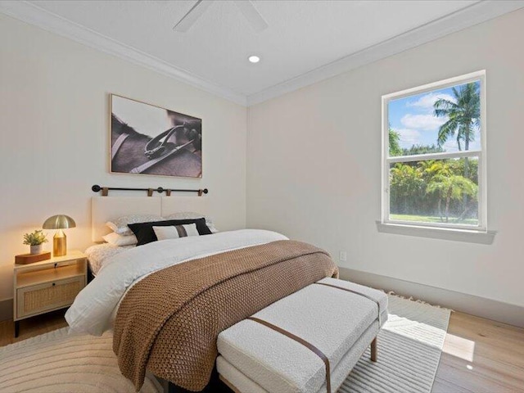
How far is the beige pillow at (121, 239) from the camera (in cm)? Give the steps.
Endpoints: (102, 237), (137, 241)
Physical span ≈ 35.6 cm
Span in pixels = √((137 - 102)² + (241 - 237)²) = 35 px
Focal length ≈ 250 px
Distance = focal length · physical span / span in pixels = 250 · 35.6 / 35 = 254.3 cm
